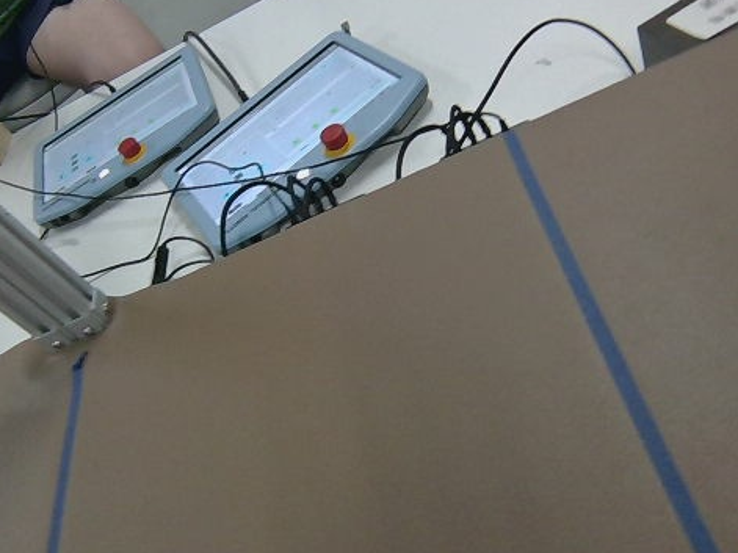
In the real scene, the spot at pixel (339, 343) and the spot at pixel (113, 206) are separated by 0.573 metres, point to point.
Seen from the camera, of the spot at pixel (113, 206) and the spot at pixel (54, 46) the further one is the spot at pixel (54, 46).
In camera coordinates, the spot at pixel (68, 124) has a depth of 1.109 metres.
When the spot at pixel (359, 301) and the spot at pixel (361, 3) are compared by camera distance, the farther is the spot at pixel (361, 3).
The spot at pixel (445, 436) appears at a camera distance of 0.426 metres.
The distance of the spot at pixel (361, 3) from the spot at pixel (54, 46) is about 0.672 metres.
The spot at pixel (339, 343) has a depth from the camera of 0.504 metres.
